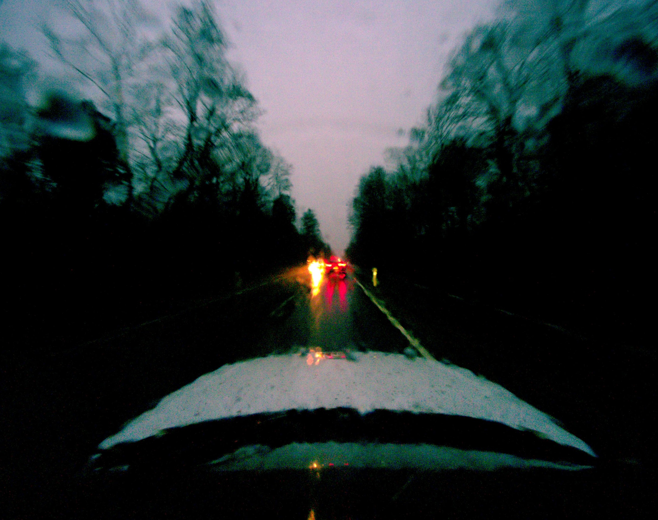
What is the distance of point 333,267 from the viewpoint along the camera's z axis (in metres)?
21.0

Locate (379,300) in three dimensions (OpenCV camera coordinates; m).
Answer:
(1.62, 1.45, 8.64)

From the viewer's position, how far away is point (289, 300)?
9.60 m

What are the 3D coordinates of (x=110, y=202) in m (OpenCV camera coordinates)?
(-16.75, -4.13, 18.51)

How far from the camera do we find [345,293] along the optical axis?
68.3 feet

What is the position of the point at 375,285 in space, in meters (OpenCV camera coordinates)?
(2.58, 1.59, 14.99)

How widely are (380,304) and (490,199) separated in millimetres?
11728

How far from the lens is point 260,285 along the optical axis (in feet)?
56.6

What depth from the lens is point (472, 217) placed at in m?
16.3

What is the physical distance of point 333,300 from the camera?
20.9 m

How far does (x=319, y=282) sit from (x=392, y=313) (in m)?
14.4

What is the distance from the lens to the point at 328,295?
819 inches

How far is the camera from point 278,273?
4137 centimetres

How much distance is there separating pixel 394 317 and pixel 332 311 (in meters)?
1.80

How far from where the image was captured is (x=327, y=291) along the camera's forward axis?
68.7 feet
